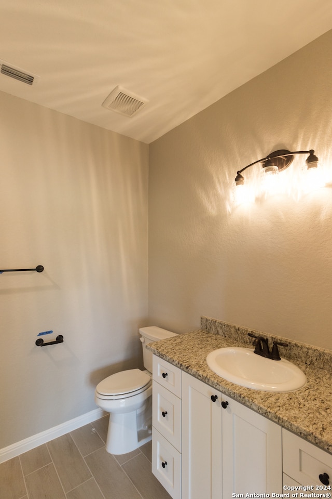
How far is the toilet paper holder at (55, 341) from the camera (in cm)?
181.1
